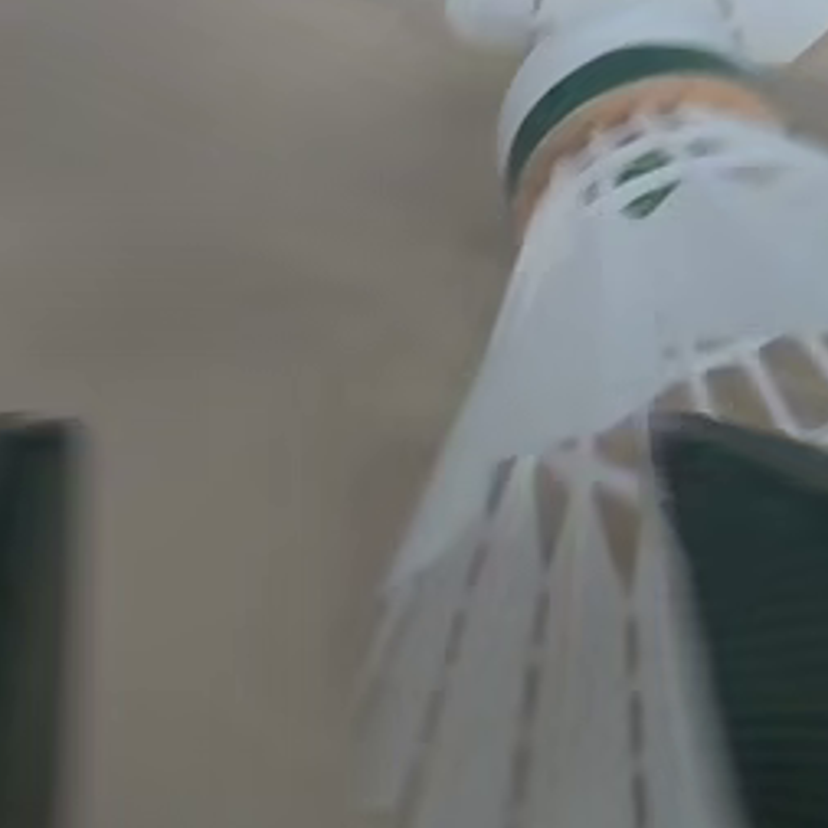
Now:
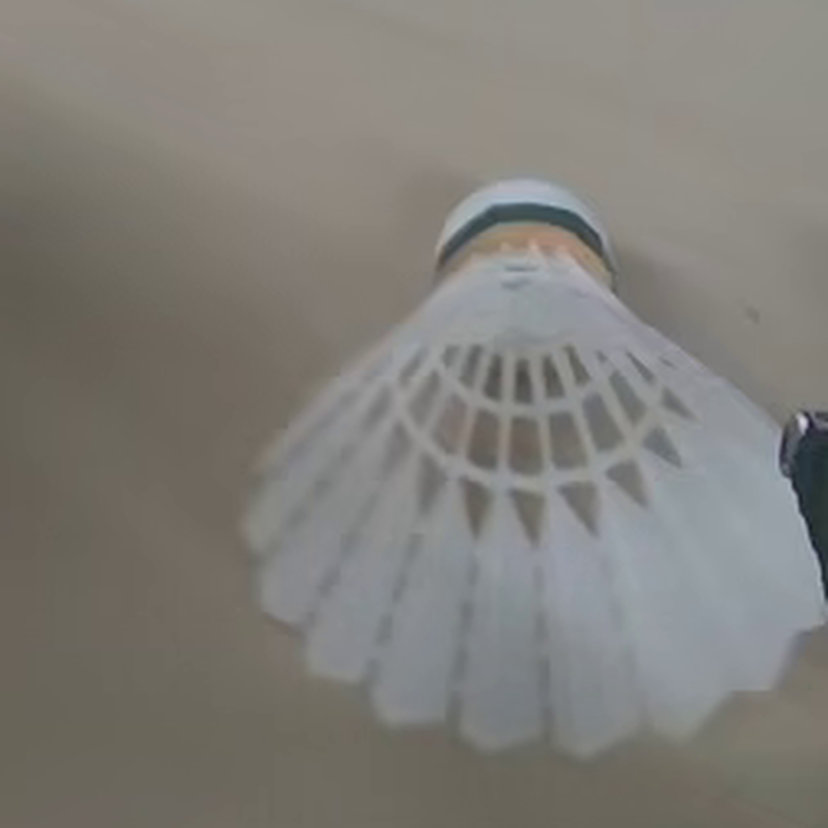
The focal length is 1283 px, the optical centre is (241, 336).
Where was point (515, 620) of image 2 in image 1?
out of view
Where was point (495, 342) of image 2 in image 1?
out of view
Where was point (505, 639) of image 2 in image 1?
out of view
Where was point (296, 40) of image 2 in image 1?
out of view
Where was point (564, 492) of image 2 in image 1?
out of view
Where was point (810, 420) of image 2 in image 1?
on the gripper
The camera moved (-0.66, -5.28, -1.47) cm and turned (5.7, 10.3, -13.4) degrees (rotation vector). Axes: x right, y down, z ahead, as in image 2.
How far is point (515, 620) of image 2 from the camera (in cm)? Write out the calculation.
In image 1: out of view, so can't triangulate
Estimated depth ≈ 16.0 cm
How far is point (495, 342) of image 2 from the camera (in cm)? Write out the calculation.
In image 1: out of view, so can't triangulate
Estimated depth ≈ 18.6 cm
